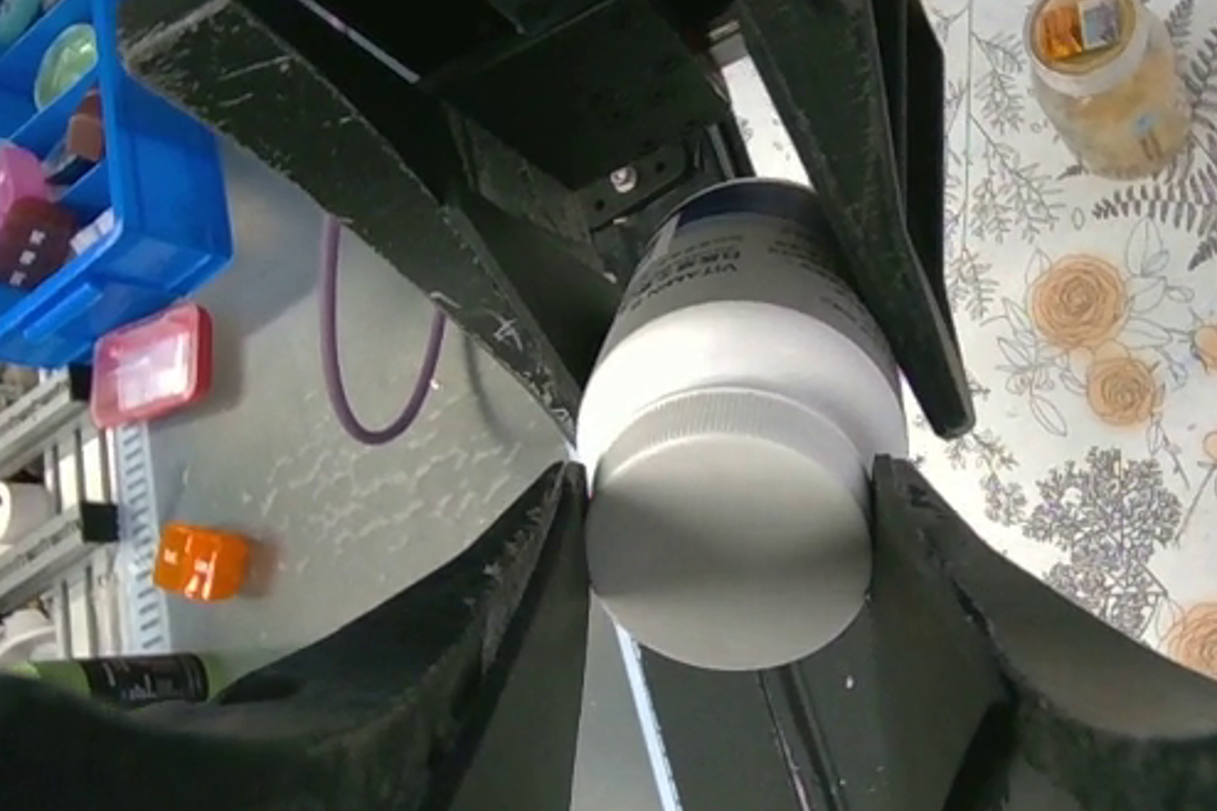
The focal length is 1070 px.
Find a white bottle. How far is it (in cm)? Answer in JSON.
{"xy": [737, 425], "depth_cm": 13.3}
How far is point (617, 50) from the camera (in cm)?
18.8
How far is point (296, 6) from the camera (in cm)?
15.1
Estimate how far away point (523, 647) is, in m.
0.086
